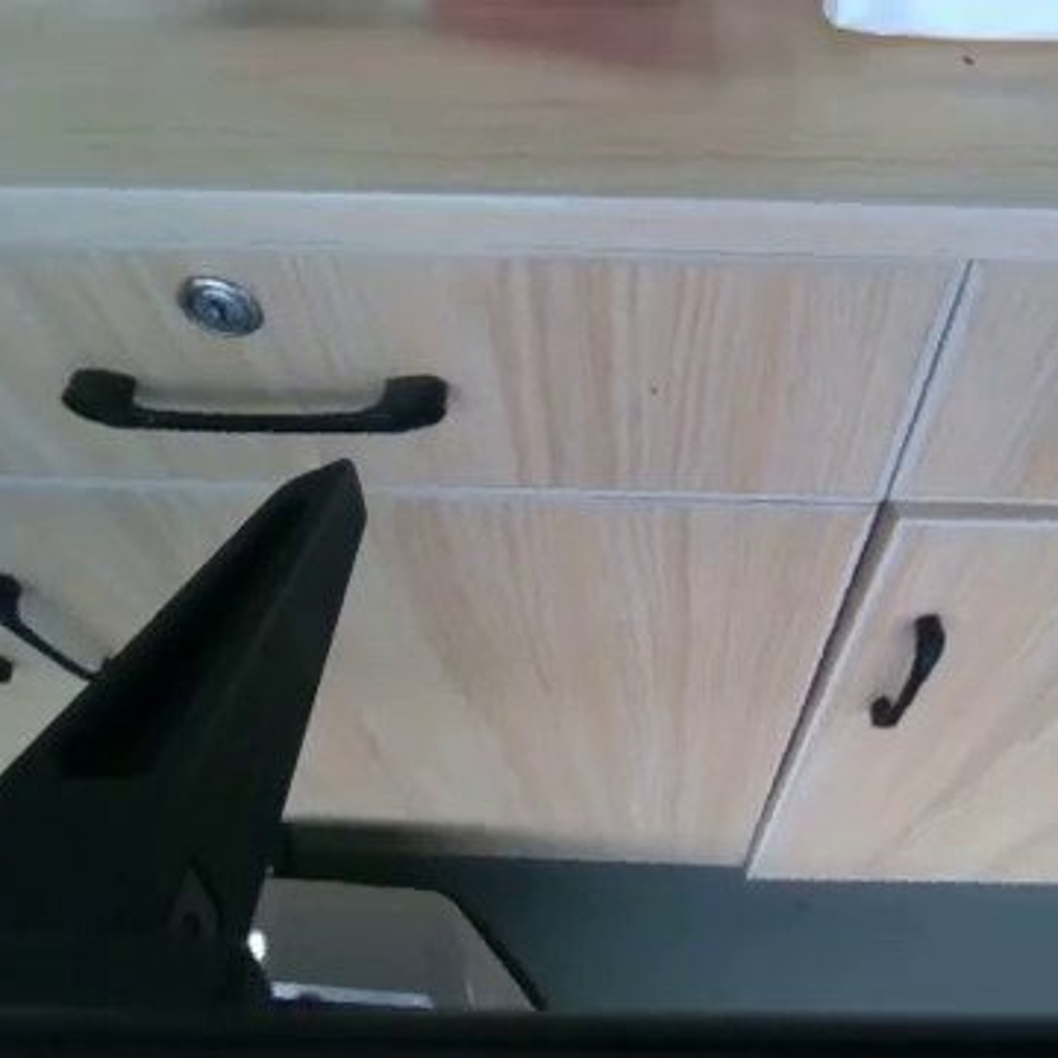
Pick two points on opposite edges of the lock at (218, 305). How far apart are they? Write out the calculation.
Actual size ~ 2.4 cm
Endpoints: (179, 297), (262, 314)
Size in pixels = sqrt((262 - 179)**2 + (314 - 297)**2) = 85 px
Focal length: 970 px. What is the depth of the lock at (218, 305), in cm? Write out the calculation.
Distance from the camera = focal length * actual size / size in pixels = 970 * 2.4 / 85 = 27.4 cm
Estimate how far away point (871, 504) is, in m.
0.410
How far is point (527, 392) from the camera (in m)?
0.331
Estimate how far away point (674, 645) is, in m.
0.556
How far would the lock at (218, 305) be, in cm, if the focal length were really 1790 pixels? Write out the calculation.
Distance from the camera = focal length * actual size / size in pixels = 1790 * 2.4 / 85 = 50.5 cm
